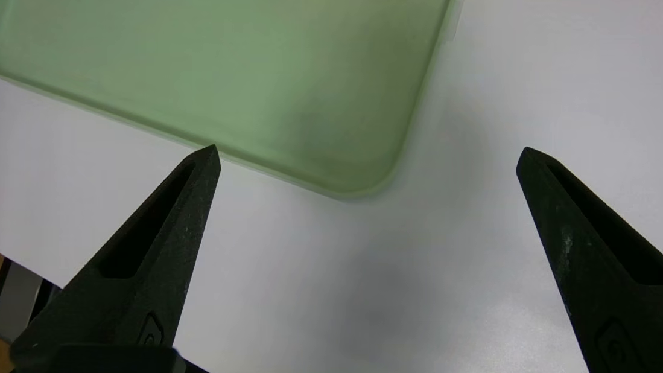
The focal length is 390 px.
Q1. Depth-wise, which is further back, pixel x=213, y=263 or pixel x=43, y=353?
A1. pixel x=213, y=263

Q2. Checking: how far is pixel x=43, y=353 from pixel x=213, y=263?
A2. 21.2 centimetres

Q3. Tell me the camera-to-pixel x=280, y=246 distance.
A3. 25.7 centimetres

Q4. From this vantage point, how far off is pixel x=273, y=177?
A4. 26.1 centimetres

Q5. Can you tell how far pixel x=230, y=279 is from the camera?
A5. 26.7 centimetres

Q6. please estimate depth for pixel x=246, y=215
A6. 26.6 centimetres

